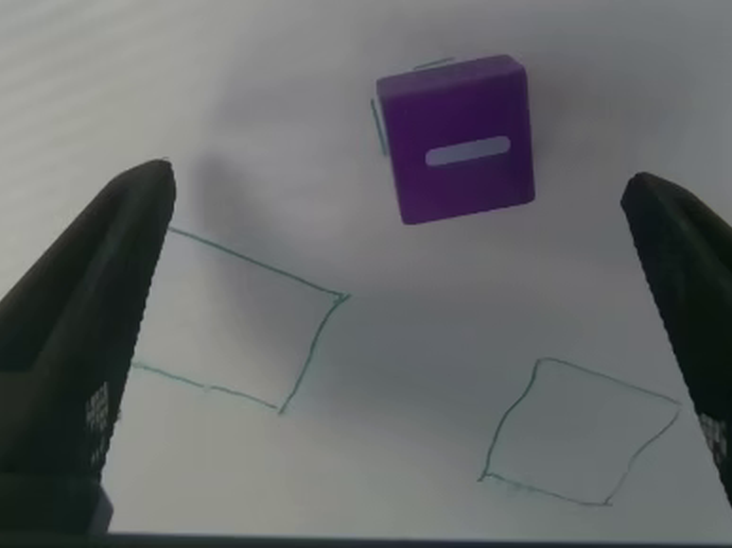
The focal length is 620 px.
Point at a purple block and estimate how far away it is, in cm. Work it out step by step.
Pixel: (454, 106)
Edges: (390, 152), (527, 126)
Size in the image = √((527 − 390)² + (152 − 126)²) = 139 px
Physical size ≈ 2.8 cm
Depth = focal length × physical size / size in the image = 620 × 2.8 / 139 = 12.5 cm
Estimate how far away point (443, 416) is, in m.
0.179
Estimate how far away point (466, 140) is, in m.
0.125
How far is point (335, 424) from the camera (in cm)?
17.8
